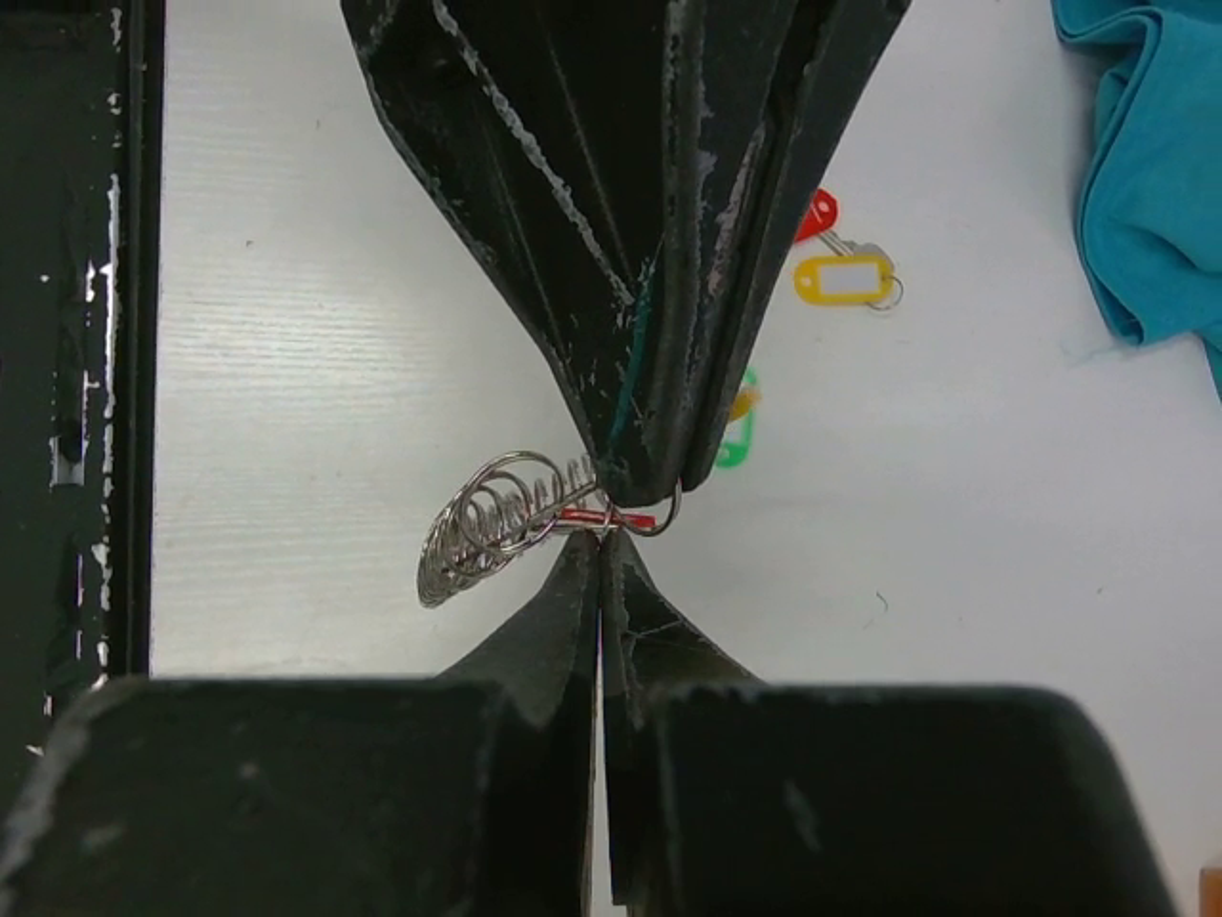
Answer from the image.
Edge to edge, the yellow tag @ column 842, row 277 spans 2.3 centimetres.
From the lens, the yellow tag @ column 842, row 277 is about 34.9 centimetres away.
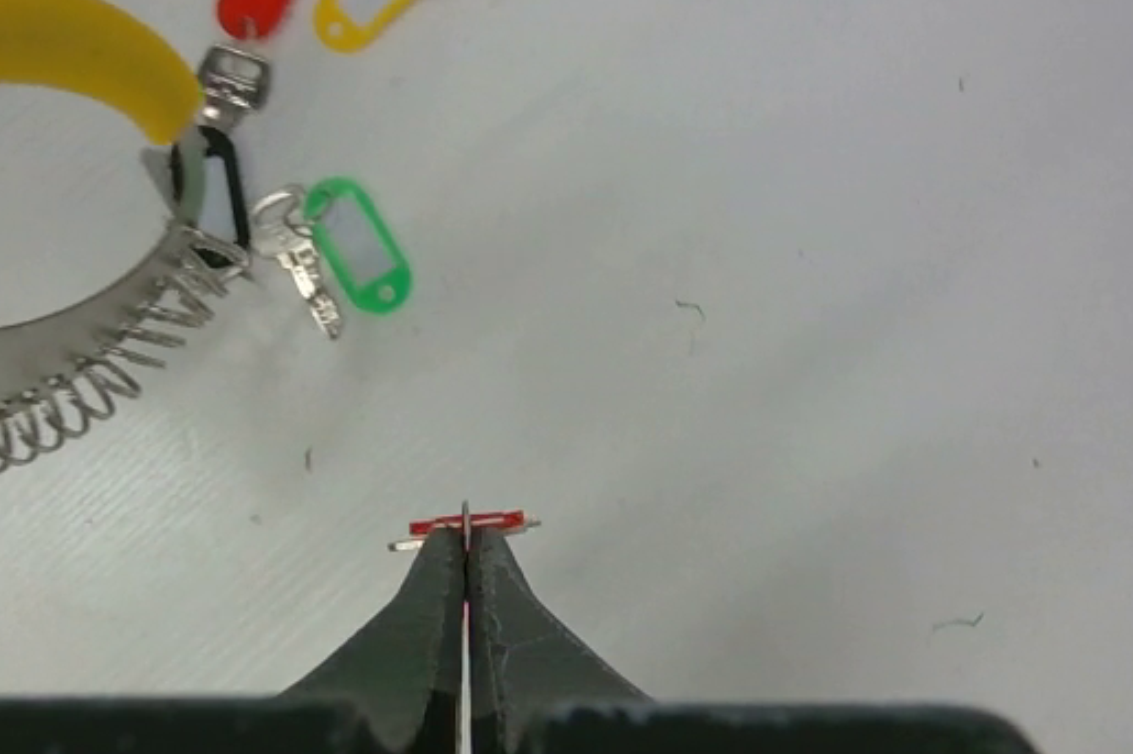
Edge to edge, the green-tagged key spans 2.3 centimetres.
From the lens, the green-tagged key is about 28.5 centimetres away.
